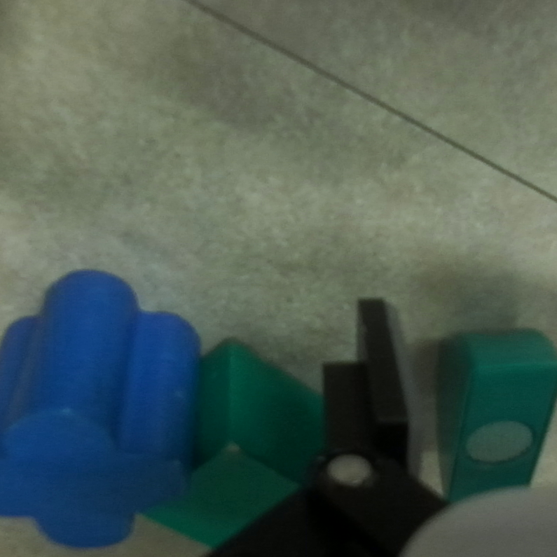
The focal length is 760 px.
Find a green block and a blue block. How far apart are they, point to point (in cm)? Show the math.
Green block: at (499, 374), depth ~ 16.0 cm
Blue block: at (78, 445), depth ~ 14.3 cm
Offset in the image plane ~ 8.4 cm
Depth offset = 16.0 - 14.3 = 1.7 cm
Total distance = sqrt(offset in the image plane**2 + depth offset**2) = sqrt(8.4**2 + 1.7**2) = 8.6 cm
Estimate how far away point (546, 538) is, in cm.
7.6
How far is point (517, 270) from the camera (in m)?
0.172
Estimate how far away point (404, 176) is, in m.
0.153
